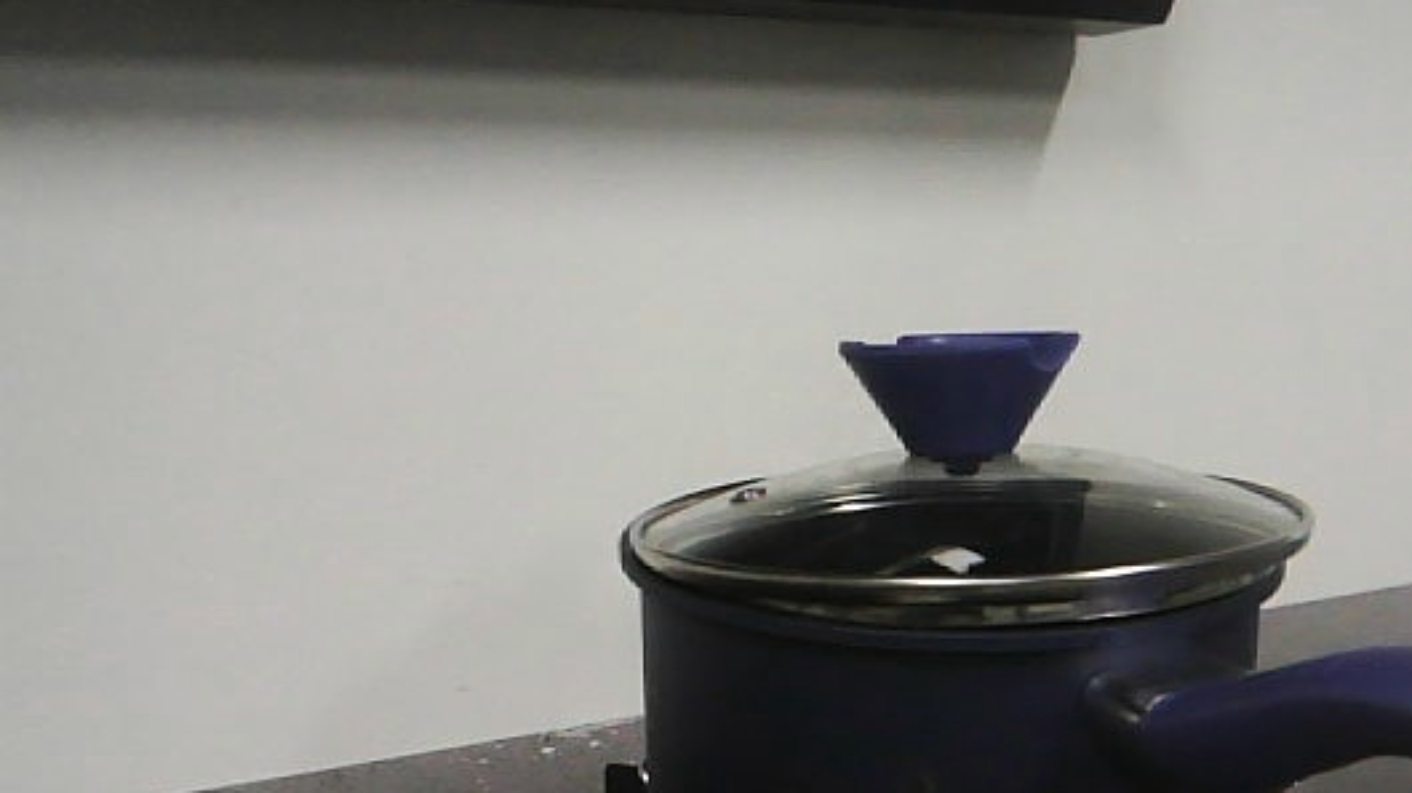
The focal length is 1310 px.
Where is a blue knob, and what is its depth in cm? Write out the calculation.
Location: (956, 385)
Opposite edges: (959, 335), (963, 472)
Apparent size = sqrt((963 - 959)^2 + (472 - 335)^2) = 137 px
Actual size ≈ 3.5 cm
Distance = focal length * actual size / apparent size = 1310 * 3.5 / 137 = 33.5 cm
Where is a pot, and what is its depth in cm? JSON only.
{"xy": [882, 716], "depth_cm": 27.0}
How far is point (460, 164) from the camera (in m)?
0.51
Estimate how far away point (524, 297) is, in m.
0.53
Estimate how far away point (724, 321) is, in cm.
57.2
